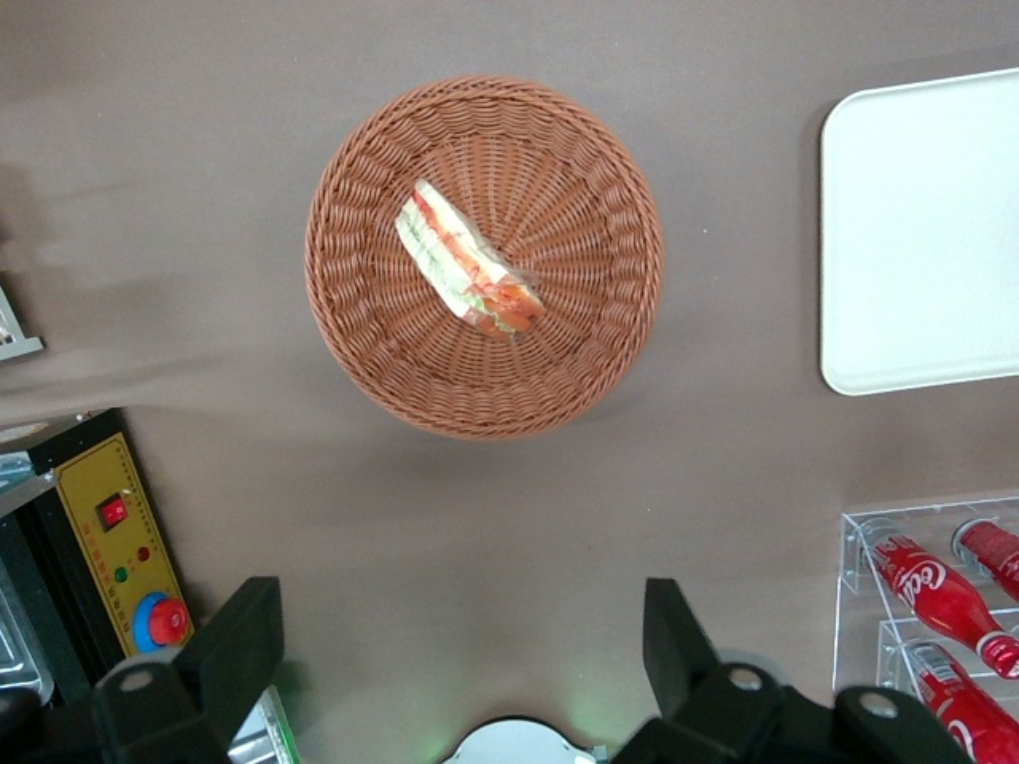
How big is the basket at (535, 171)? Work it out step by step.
Physical span ≈ 29.0 cm
Edge pixels: (484, 77), (484, 438)
Span in pixels = 438 - 77 = 361 px
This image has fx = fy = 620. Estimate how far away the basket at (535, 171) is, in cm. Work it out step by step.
Depth = focal length · physical span / span in pixels = 620 · 29.0 / 361 = 49.8 cm
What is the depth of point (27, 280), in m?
0.567
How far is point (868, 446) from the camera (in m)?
0.603
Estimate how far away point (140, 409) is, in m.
0.600
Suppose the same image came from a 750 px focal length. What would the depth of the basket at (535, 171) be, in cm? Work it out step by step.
Depth = focal length · physical span / span in pixels = 750 · 29.0 / 361 = 60.2 cm
